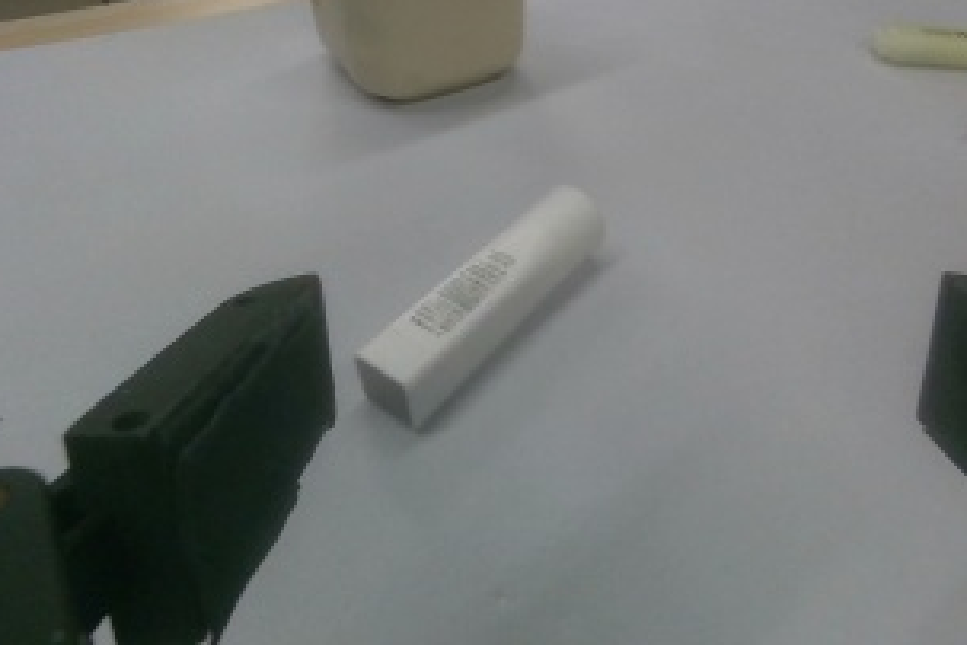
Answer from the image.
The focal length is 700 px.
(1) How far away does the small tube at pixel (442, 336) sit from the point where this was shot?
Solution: around 18.3 centimeters
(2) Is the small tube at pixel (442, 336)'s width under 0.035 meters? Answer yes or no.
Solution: yes
